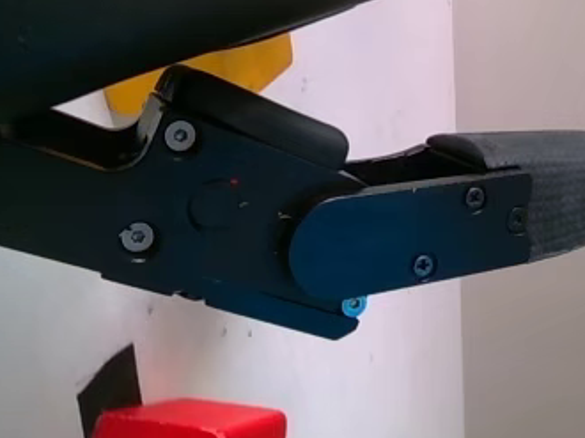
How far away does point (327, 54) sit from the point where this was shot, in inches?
~11.5 inches

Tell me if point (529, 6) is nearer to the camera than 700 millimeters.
yes

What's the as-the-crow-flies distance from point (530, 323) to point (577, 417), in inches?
~3.2 inches

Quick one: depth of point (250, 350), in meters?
~0.269 meters

